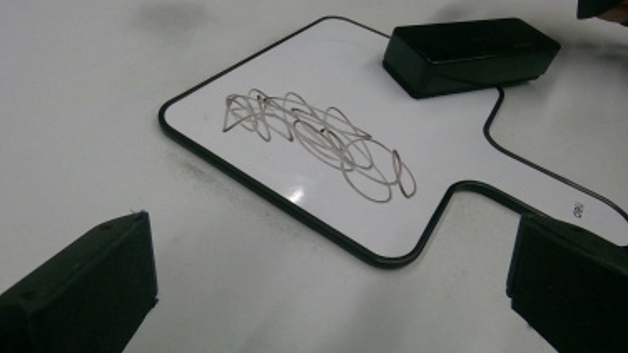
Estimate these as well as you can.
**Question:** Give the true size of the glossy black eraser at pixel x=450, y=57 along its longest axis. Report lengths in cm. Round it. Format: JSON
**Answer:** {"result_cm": 13}

